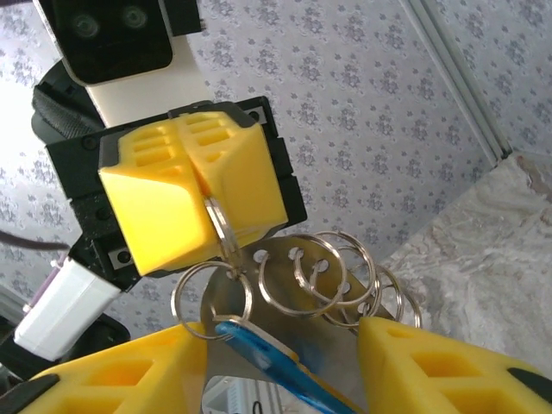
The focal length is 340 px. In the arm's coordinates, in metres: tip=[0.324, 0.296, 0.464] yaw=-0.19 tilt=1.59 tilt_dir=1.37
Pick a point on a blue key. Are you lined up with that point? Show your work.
Blue key: pixel (259, 343)
Going straight down, the gripper lands at: (280, 334)
Offset right in the image ≈ -0.004 m
Offset up in the image ≈ -0.004 m
Image right, in the arm's axes = (cos(yaw), sin(yaw)) = (cos(-0.19), sin(-0.19)) = (0.982, -0.189)
Image up, in the arm's axes = (-sin(yaw), cos(yaw)) = (0.189, 0.982)
Move = offset right * image right + offset up * image up = -0.004 * (0.982, -0.189) + (-0.004) * (0.189, 0.982) = (-0.005, -0.003) m
Target = tip + move = (0.324, 0.296) + (-0.005, -0.003) = (0.319, 0.293) m
Distance to move = sqrt((-0.005)^2 + (-0.003)^2) = 0.006 m
Lined up (within 0.02 m)? 0.006 < 0.02, so yes
